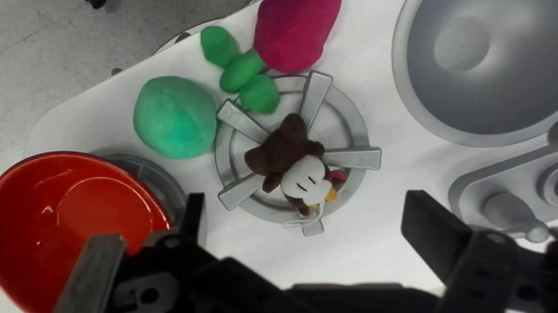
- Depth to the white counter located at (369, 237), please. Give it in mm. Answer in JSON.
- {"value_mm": 343}
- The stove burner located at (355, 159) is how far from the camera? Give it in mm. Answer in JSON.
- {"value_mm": 302}
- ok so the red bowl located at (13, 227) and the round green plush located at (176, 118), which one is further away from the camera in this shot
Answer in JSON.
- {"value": "red bowl"}
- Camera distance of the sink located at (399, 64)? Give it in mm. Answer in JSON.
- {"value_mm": 295}
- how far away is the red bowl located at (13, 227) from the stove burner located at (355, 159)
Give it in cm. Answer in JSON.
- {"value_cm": 29.5}
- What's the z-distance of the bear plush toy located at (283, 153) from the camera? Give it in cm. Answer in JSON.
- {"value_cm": 28.3}
